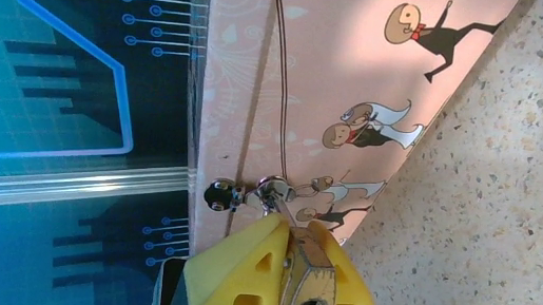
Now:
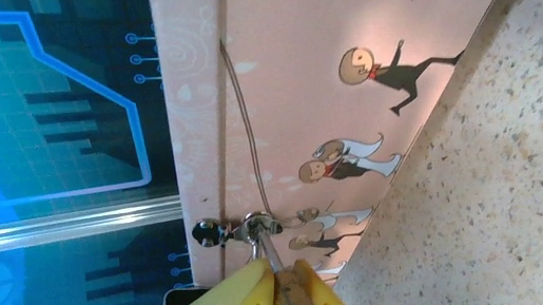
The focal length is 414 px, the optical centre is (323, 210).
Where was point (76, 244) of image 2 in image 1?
[46, 207]
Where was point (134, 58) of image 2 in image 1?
[127, 17]
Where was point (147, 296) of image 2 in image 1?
[117, 267]
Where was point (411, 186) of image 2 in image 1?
[417, 157]
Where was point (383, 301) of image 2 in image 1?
[371, 279]
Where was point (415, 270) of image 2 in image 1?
[411, 247]
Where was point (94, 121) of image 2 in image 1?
[77, 80]
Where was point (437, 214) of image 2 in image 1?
[442, 187]
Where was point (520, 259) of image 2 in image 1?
[531, 232]
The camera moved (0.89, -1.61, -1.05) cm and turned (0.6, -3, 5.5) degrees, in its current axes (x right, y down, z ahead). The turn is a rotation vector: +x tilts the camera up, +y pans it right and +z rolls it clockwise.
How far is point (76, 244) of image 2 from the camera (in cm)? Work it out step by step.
Same point in image 1: (46, 207)
Lens distortion: small
With the camera's turn undone = (46, 207) rotated by (-0.6, 3, -5.5) degrees = (77, 236)
Parallax in y = 236 − 244 = -8 px, too small to triangulate
Depth ≈ 86.0 cm
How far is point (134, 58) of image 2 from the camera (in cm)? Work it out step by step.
Same point in image 1: (127, 17)
Lens distortion: small
With the camera's turn undone = (127, 17) rotated by (-0.6, 3, -5.5) degrees = (137, 45)
Parallax in y = 45 − 58 = -13 px
Pixels from centre = 45 − 210 = -165 px
Depth = (focal length × move down − pixels from centre × move ahead) ÷ parallax = (414 × (-1.61) − (-165) × (-1.05)) ÷ (-13) = (-666.54 − 173.25) ÷ (-13) = -839.79 ÷ (-13) = 64.6 cm
